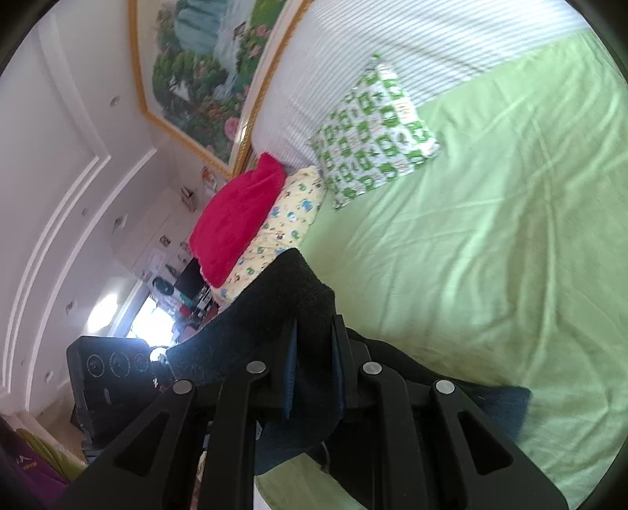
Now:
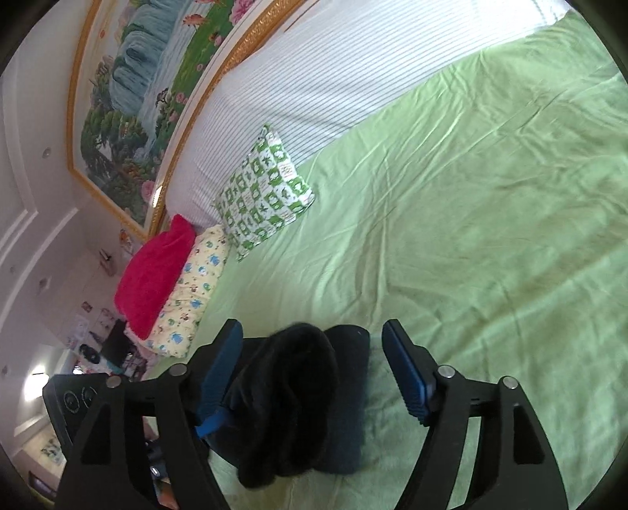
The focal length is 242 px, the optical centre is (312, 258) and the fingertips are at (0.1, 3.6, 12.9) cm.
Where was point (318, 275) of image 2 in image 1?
[451, 258]
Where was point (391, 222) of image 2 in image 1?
[560, 214]
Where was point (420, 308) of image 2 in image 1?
[594, 375]
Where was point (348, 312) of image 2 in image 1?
[493, 333]
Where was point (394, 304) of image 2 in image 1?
[564, 353]
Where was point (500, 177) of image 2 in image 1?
out of view
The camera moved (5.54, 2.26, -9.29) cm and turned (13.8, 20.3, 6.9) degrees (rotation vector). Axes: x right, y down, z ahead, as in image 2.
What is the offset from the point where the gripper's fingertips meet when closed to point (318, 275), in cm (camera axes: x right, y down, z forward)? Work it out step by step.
Same point in image 1: (451, 258)
Lens distortion: too large to triangulate
Depth by eye ~ 35.9 cm
Right of the camera = (x - centre x) * depth / focal length = (318 - 312) * 35.9 / 242 = 0.9 cm
Down from the camera = (y - centre y) * depth / focal length = (275 - 258) * 35.9 / 242 = 2.5 cm
From the fingertips = (right, down, depth) - fingertips = (0.9, 2.5, 35.9) - (0.1, 3.6, 12.9) = (0.8, -1.1, 23.0) cm
Between the fingers? no
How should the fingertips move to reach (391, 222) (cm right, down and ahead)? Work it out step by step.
Same point in image 1: (560, 214)
Lens distortion: too large to triangulate
Depth by eye ~ 28.5 cm
Right of the camera ~ 9.8 cm
Down from the camera ~ -4.5 cm
From the fingertips = (right, down, depth) - fingertips = (9.8, -4.5, 28.5) - (0.1, 3.6, 12.9) = (9.7, -8.1, 15.6) cm
Between the fingers? no
